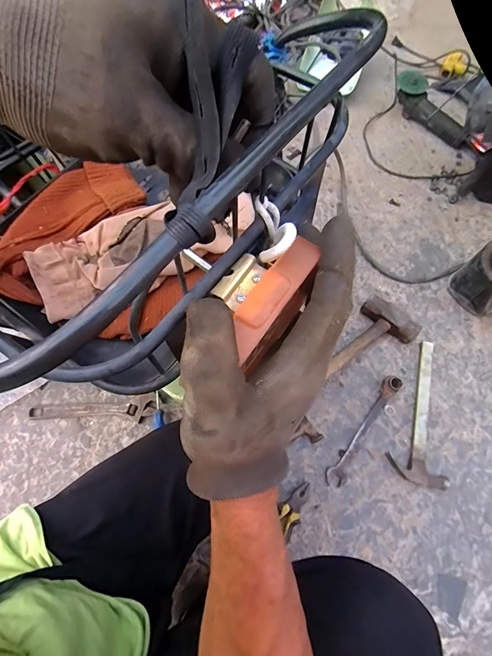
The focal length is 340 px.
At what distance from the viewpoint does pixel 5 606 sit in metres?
0.322

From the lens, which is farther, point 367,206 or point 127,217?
point 367,206

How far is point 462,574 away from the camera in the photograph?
66.1 centimetres

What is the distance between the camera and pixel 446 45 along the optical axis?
1.349m

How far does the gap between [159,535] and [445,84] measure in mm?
1595

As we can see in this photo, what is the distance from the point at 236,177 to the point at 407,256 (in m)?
0.936

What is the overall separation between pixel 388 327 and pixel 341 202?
42.4cm

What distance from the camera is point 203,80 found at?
0.135 m

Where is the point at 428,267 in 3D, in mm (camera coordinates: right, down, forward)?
(498, -164, 929)

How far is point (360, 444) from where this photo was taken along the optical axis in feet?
2.433

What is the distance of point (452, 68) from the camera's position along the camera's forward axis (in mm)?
1227

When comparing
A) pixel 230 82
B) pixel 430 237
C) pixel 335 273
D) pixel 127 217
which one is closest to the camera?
pixel 230 82

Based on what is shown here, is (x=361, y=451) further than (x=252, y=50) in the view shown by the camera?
Yes

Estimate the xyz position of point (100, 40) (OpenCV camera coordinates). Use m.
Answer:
(-0.051, -0.101, 0.120)

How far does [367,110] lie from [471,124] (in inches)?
17.18

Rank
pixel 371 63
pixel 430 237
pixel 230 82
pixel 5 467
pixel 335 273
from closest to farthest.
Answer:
pixel 230 82, pixel 335 273, pixel 5 467, pixel 430 237, pixel 371 63

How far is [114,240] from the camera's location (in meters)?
0.296

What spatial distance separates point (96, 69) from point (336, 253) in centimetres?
13.0

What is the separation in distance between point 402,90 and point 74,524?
145.3 cm

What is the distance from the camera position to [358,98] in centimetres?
118.7

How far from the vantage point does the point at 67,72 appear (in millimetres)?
121

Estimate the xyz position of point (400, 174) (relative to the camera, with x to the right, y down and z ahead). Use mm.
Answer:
(488, -484, 1074)
